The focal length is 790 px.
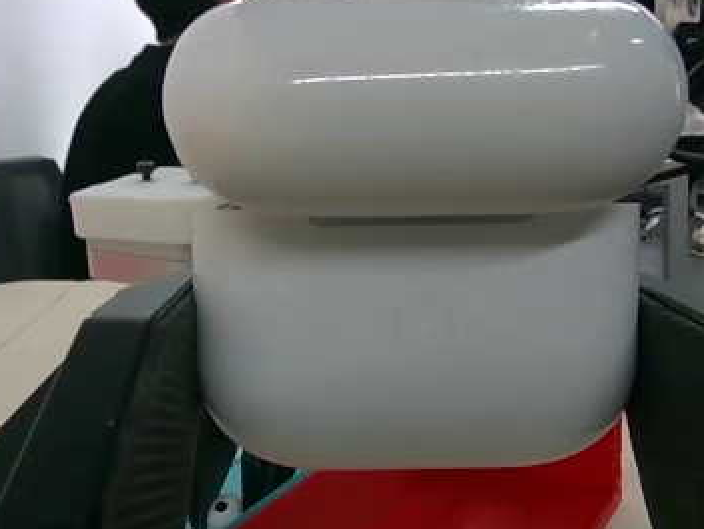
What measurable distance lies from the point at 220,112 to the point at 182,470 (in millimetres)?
37

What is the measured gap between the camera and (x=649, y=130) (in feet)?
0.25

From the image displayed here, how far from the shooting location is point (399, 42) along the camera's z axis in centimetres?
7.7

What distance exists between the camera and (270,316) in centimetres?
8.6

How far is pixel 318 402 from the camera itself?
0.283ft

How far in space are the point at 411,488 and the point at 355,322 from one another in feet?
0.85

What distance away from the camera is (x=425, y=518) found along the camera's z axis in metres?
0.31

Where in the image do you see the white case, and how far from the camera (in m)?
(421, 232), 0.086 m

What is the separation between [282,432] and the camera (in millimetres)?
88

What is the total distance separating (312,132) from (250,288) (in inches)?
0.79

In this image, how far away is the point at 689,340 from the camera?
0.260 ft

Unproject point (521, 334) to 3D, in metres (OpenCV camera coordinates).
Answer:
(0.018, 0.007, 0.084)

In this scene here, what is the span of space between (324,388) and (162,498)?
0.81 inches

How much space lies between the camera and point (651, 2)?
32.2 cm

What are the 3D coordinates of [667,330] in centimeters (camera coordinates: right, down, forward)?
(3.4, 0.7, 8.4)
